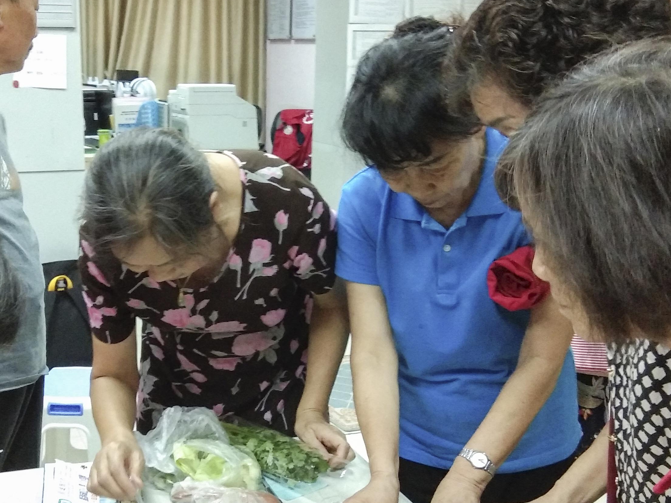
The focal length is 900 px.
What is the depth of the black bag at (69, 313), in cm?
328.3
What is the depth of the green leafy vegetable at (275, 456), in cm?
157.6
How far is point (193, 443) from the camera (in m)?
1.534
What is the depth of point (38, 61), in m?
4.031
